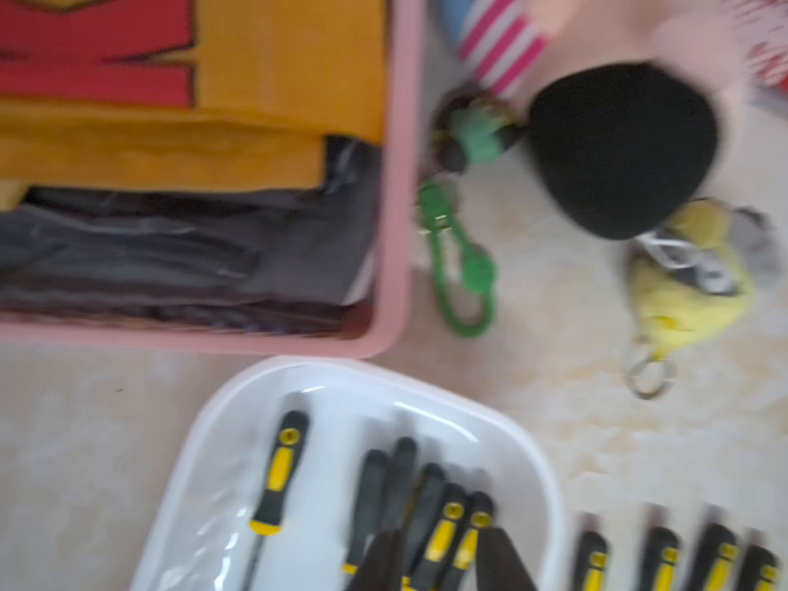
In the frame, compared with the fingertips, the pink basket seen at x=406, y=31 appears higher.
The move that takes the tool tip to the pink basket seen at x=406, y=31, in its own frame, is 1.2 cm to the left, 12.1 cm up and 12.4 cm forward.
